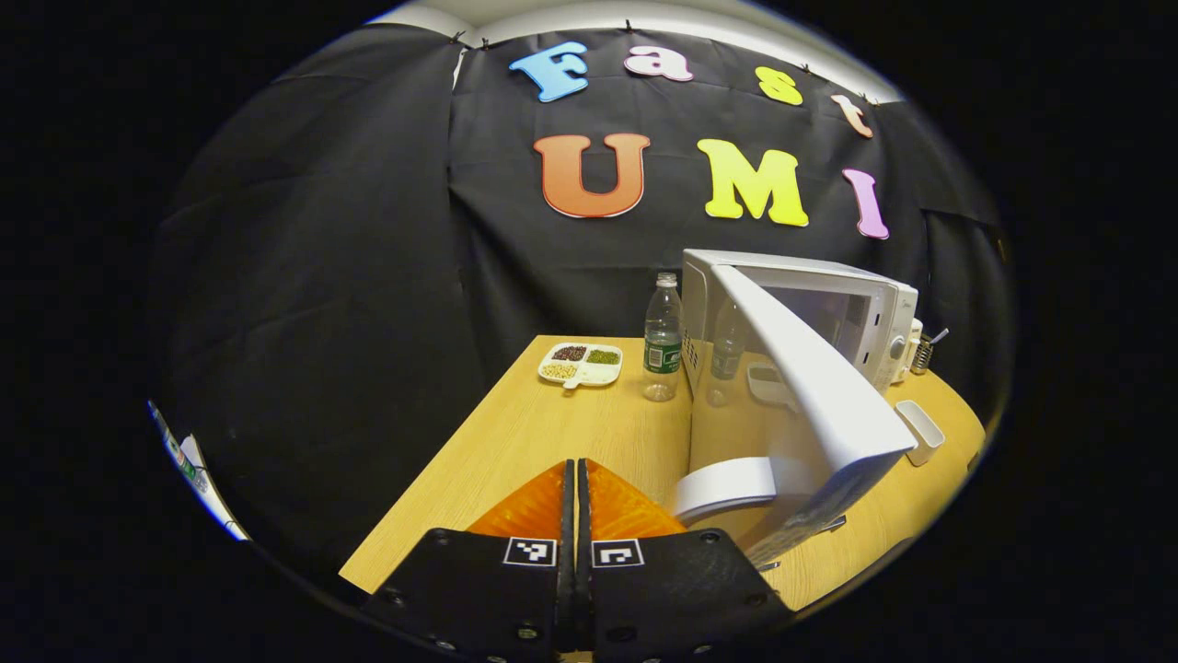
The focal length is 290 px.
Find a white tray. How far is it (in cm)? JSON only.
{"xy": [594, 374], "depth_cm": 51.0}
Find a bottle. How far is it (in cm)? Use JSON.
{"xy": [664, 332], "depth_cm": 40.7}
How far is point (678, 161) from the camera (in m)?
0.614
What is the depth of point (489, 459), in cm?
31.9
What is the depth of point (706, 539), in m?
0.062
